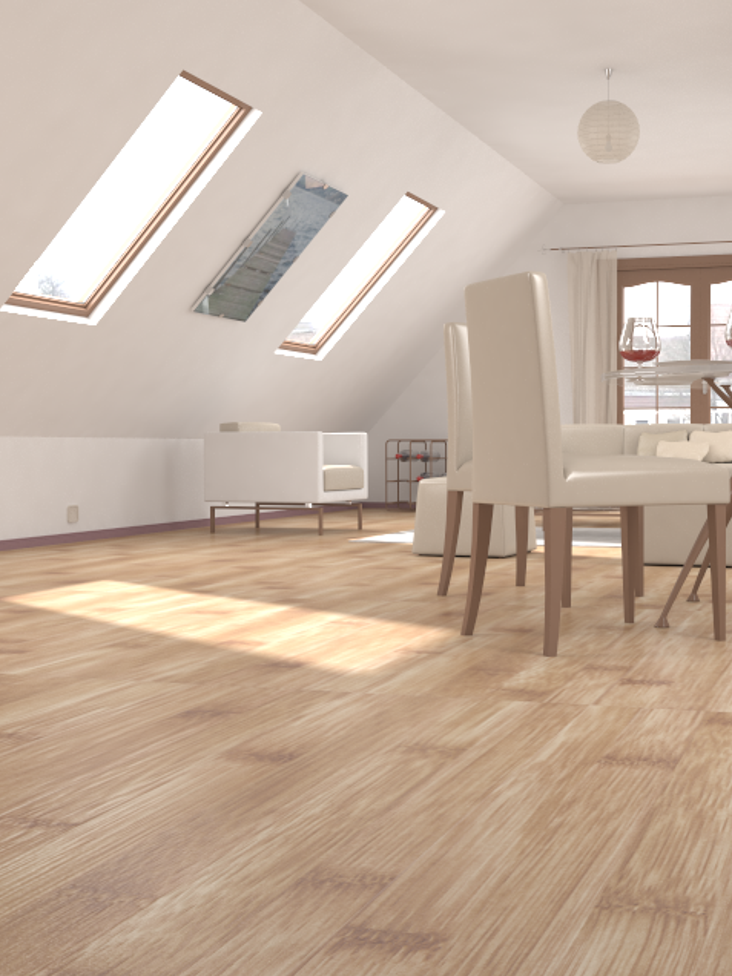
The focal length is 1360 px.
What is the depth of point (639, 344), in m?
4.322
